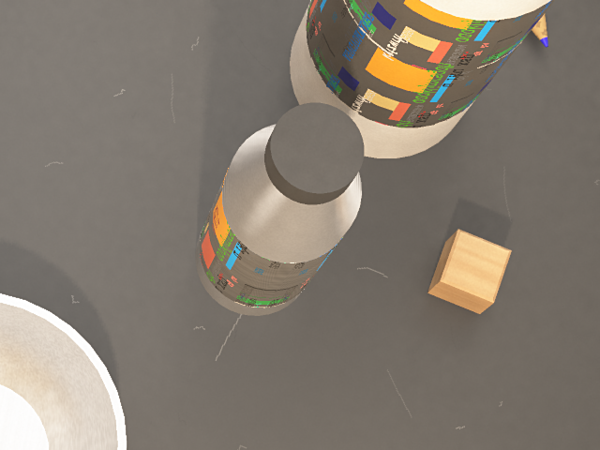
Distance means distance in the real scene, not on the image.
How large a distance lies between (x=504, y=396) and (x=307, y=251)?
0.466 ft

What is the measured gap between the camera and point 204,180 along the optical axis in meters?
0.68

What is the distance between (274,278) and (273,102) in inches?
4.27

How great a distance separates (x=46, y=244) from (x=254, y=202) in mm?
131

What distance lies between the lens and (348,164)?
542mm

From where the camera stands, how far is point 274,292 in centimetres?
63.3

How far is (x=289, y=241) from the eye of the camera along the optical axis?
572 mm

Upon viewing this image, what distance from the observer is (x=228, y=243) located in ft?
1.98

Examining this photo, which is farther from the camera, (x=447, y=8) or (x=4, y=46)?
(x=4, y=46)

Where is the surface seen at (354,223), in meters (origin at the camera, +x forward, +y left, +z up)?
(0.689, -0.022, 0.001)

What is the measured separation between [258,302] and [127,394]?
0.06 meters

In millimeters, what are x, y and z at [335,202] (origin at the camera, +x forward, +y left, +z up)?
(560, -11, 7)

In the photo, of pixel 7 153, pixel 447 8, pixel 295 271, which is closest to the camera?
pixel 447 8

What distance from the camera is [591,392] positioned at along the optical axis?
68.7 centimetres

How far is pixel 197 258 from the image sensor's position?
26.29 inches

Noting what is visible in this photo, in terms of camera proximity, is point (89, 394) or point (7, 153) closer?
point (89, 394)

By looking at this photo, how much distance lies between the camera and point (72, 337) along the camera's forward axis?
0.62m
